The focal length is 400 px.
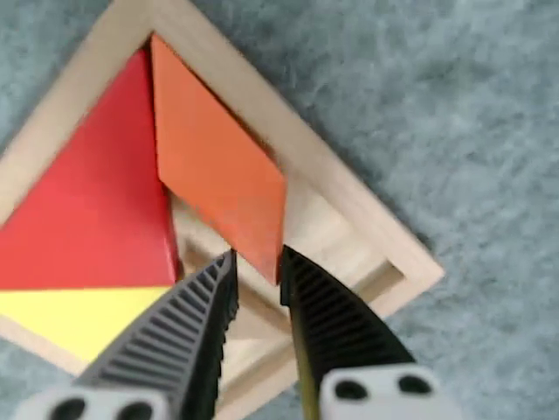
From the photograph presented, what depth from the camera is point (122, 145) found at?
0.090m

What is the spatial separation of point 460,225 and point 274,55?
2.93 inches

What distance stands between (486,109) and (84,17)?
0.094 metres

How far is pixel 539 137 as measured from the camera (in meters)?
0.102

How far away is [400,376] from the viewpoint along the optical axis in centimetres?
7.3

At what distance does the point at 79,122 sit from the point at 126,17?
2.6 centimetres

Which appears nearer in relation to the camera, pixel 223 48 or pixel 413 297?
pixel 223 48

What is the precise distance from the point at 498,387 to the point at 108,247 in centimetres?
16.9

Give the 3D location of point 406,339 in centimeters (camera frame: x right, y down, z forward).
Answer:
(5.1, 5.0, 15.0)

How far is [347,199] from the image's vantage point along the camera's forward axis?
10.4 centimetres

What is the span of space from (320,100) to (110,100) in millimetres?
47

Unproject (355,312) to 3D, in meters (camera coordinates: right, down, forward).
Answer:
(0.020, 0.024, 0.092)

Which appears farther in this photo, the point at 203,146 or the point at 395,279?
the point at 395,279

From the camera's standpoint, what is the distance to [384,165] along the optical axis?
0.107m

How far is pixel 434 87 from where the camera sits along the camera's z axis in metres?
0.094

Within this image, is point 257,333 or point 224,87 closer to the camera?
point 224,87

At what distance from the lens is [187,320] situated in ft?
0.297

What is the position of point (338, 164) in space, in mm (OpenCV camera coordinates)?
(17, -10, 98)

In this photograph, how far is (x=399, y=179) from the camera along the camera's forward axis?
0.110 metres

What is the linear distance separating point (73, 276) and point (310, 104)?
0.265 feet

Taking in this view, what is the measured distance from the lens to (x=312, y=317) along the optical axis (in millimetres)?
92
